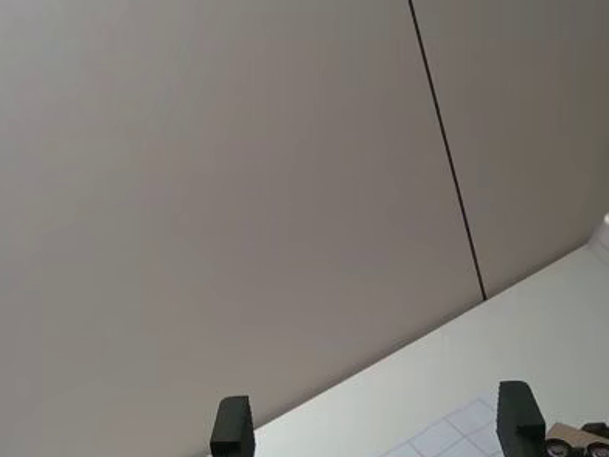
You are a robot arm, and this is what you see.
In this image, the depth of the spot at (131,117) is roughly 20.4 in.
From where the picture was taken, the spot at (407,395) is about 23.3 in away.
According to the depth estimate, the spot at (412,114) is 24.6 in from the camera.
